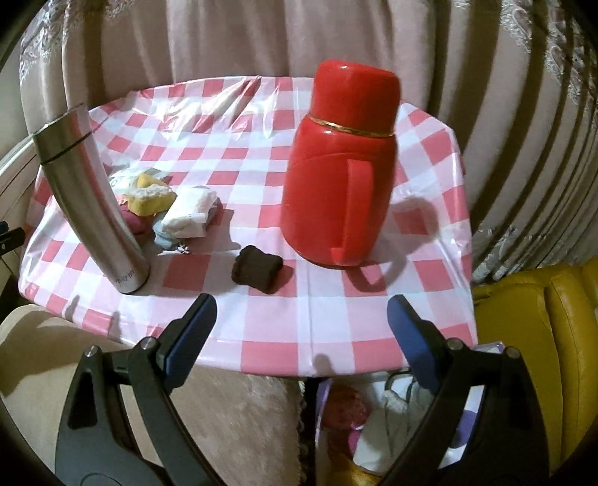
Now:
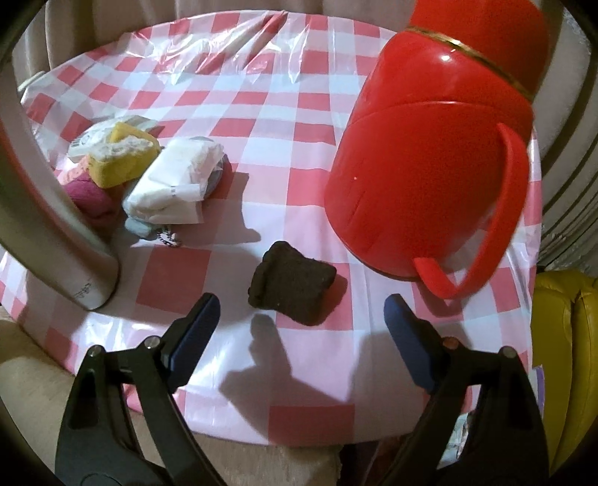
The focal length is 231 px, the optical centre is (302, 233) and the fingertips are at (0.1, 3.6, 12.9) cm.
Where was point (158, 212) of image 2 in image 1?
[179, 229]
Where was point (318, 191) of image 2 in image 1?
[278, 218]
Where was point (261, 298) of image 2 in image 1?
[237, 275]
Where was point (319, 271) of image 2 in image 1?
[271, 259]
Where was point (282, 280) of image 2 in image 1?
[250, 264]
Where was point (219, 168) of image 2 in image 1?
[215, 206]
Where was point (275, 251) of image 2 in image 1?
[246, 250]
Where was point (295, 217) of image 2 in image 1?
[262, 234]
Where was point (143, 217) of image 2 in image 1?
[170, 233]
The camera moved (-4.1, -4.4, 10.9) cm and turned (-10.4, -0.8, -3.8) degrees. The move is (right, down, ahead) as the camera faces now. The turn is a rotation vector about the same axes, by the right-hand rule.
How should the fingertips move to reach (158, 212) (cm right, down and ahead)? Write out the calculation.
Match in image 1: (179, 229)
Lens distortion: too large to triangulate
Estimated depth ≈ 13.7 cm
Right of the camera ≈ -9.9 cm
Down from the camera ≈ -1.5 cm
Offset = (right, down, depth) − fingertips = (-9.9, -1.5, 13.7) − (0.1, 3.6, 12.9) = (-10.0, -5.1, 0.8) cm
Between the fingers? no
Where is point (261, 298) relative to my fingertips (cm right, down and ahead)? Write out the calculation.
Match in image 1: (237, 275)
Lens distortion: small
With the camera's turn undone = (237, 275) rotated by (10.4, 0.8, 3.8) degrees = (240, 228)
Disparity in y = 228 − 298 = -70 px
Pixels from centre = 228 − 233 = -5 px
Depth = (focal length × move down − pixels from centre × move ahead) ÷ disparity = (231 × (-4.4) − (-5) × 10.9) ÷ (-70) = (-1016.4 − (-54.5)) ÷ (-70) = -961.9 ÷ (-70) = 13.7 cm
Right of the camera = (x − centre x) × depth ÷ focal length = (261 − 302) × 13.7 ÷ 231 = -2.4 cm
Down from the camera = (y − centre y) × depth ÷ focal length = (298 − 233) × 13.7 ÷ 231 = 3.9 cm
Offset = (right, down, depth) − fingertips = (-2.4, 3.9, 13.7) − (0.1, 3.6, 12.9) = (-2.5, 0.3, 0.8) cm
Between the fingers? maybe
